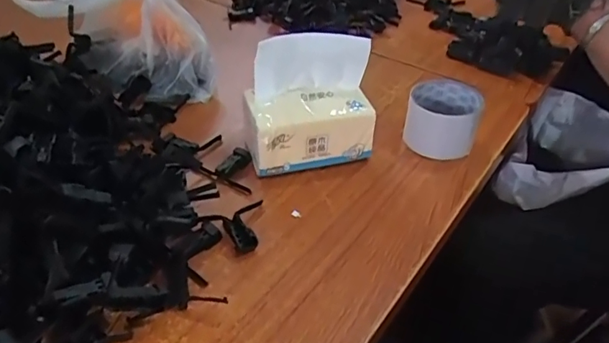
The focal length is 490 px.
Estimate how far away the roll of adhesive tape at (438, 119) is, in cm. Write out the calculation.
Opposite edges: (405, 119), (480, 119)
Physical span ≈ 9.1 cm
Apparent span = 480 - 405 = 75 px
Distance = focal length × physical span / apparent span = 490 × 9.1 / 75 = 59.5 cm
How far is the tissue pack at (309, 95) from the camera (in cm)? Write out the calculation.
Opposite edges: (308, 32), (308, 169)
Physical span ≈ 15.4 cm
Apparent span = 169 - 32 = 137 px
Distance = focal length × physical span / apparent span = 490 × 15.4 / 137 = 55.1 cm
